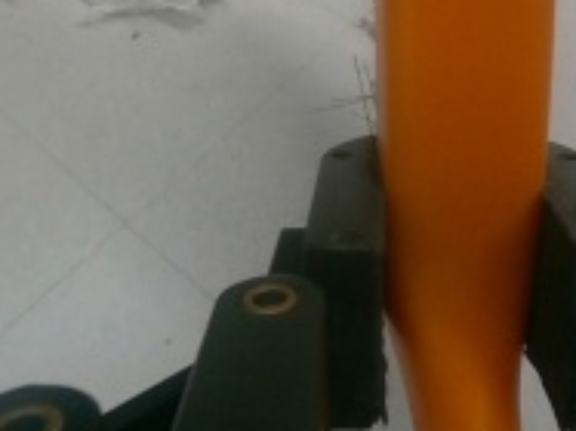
Prompt: What's the distance to the surface at (167, 327) from the camera position?
A. 98 millimeters
B. 56 millimeters
C. 170 millimeters
Response: C.

Prompt: Between the surface at (565, 321) and the surface at (565, 118), which is further from where the shot was taken?
A. the surface at (565, 321)
B. the surface at (565, 118)
Response: B.

Prompt: distance from camera to the surface at (10, 220)?
A. 189 millimeters
B. 407 millimeters
Response: A.

Prompt: Check whether the distance from the camera to the surface at (121, 47) exceeds 300 millimeters.
A. No
B. Yes
Response: A.

Prompt: Along the viewing direction, how far away is the surface at (531, 143)?
A. 38 millimeters
B. 25 millimeters
C. 56 millimeters
D. 83 millimeters
Response: D.

Prompt: Depth reading at the surface at (207, 127)?
A. 309 millimeters
B. 197 millimeters
Response: B.

